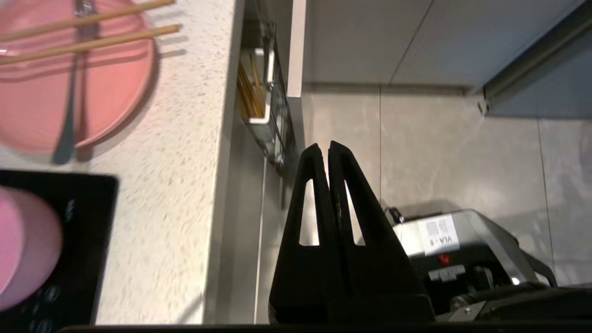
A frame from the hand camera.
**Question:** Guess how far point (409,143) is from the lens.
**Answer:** 46.0 inches

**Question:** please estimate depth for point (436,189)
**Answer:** 44.5 inches

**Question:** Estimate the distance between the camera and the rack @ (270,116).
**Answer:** 25.6 inches

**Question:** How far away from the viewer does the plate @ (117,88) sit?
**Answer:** 13.3 inches

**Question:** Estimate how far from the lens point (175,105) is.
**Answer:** 13.4 inches

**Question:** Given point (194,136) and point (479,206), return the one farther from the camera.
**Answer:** point (479,206)

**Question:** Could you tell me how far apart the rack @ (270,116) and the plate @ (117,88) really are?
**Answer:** 13.7 inches

